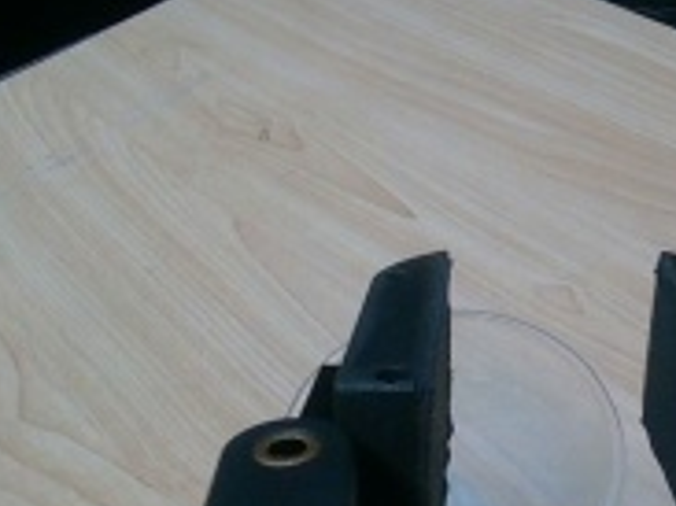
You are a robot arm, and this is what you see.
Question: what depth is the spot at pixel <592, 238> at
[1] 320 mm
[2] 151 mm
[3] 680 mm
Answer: 1

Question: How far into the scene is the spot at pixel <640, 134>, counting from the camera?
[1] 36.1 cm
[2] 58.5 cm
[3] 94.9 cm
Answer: 1

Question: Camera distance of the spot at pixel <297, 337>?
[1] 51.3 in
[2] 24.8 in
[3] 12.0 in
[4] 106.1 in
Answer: 3

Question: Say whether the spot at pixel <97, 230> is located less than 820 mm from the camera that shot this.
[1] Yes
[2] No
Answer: 1

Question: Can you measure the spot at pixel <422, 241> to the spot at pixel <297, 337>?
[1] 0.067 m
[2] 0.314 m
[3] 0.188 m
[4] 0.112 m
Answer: 1

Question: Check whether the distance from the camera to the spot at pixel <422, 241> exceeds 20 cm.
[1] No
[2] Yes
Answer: 2

